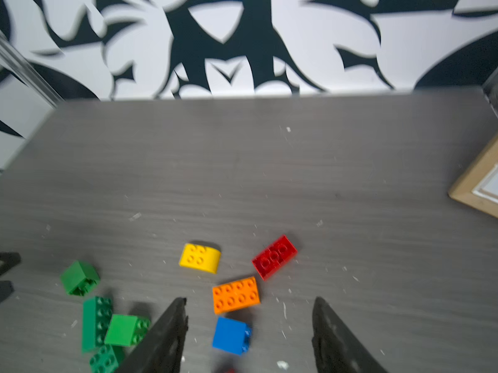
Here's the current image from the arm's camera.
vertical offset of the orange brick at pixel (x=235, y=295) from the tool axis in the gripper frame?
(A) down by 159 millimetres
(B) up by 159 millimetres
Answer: (A) down by 159 millimetres
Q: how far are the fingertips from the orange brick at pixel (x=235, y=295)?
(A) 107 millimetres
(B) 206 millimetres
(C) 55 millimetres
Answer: (B) 206 millimetres
